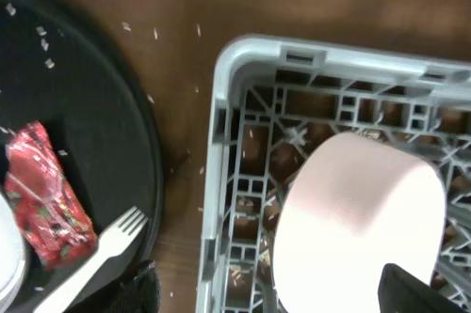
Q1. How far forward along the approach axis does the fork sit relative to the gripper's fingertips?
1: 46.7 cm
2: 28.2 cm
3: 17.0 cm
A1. 3

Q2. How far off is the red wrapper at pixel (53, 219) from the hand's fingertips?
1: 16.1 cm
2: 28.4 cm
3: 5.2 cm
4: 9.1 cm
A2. 2

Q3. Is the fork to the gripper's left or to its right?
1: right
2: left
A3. 2

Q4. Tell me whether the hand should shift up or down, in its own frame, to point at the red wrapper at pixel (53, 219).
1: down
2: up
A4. 1

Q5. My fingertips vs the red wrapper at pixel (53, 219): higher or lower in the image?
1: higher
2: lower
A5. 2

